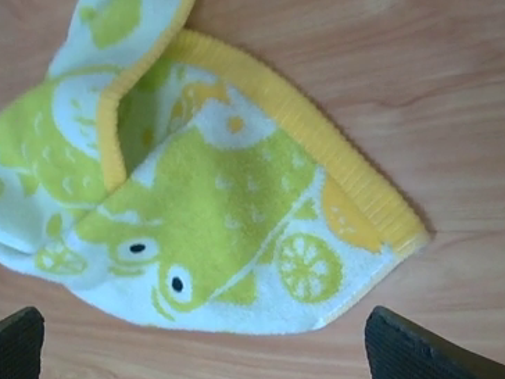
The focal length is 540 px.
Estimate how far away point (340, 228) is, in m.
0.265
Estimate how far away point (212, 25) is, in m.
0.277
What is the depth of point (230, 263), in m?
0.292
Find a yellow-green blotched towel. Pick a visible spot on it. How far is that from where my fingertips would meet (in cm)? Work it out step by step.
Where the fingertips would meet: pixel (205, 324), depth ≈ 14.9 cm
Yellow-green blotched towel: pixel (164, 179), depth ≈ 27.2 cm
Ahead = object depth - fingertip depth = 27.2 - 14.9 = 12.3 cm
Right of the fingertips ≈ -2.1 cm
Down from the fingertips ≈ -5.6 cm
Straight-line distance = sqrt(ahead^2 + right^2 + down^2) = sqrt(12.3^2 + (-2.1)^2 + (-5.6)^2) = 13.7 cm
